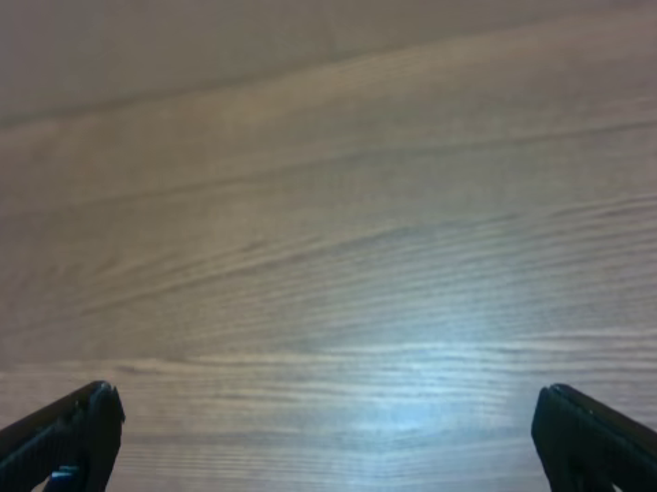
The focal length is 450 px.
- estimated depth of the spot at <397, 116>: 51.5 centimeters
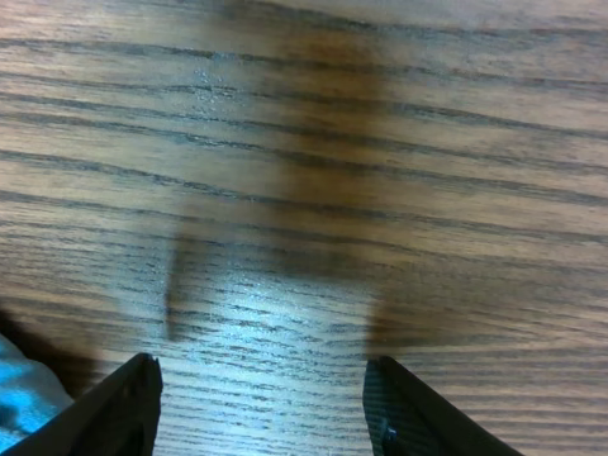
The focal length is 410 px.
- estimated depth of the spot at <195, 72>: 7.8 centimeters
